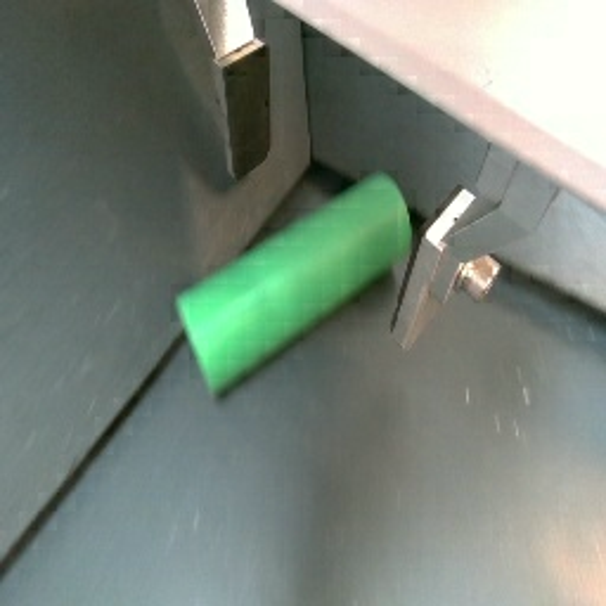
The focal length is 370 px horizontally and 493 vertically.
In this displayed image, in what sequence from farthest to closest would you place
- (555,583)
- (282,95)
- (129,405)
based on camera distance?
(282,95)
(129,405)
(555,583)

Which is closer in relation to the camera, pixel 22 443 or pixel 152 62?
pixel 22 443

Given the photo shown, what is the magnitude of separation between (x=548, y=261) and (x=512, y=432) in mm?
62

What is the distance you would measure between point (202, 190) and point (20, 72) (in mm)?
70

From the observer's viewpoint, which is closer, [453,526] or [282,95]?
[453,526]

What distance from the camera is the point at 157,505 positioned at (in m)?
0.13

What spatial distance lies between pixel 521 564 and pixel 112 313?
0.529 ft

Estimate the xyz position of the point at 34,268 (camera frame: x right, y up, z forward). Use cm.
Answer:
(-9.1, 1.0, 12.8)

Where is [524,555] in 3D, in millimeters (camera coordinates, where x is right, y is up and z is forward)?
(78, -64, 125)

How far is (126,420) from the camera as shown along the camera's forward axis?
150mm

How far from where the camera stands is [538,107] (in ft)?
0.20

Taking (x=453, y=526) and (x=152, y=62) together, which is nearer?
(x=453, y=526)

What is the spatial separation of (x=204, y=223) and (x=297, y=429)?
8.0 cm

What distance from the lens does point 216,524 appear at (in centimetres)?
13.1

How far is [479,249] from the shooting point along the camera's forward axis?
0.10 metres

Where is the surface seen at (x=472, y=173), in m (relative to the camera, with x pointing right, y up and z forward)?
(0.084, 0.047, 0.175)

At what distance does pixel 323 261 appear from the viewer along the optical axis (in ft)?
0.49

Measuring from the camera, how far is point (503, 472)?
0.452 ft

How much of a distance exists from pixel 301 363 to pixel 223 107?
3.41 inches

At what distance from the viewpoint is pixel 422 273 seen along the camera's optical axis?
11.3 centimetres

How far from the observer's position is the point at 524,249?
16.7 centimetres

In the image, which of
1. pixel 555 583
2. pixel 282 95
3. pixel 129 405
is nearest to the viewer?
pixel 555 583

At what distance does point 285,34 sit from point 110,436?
172 millimetres
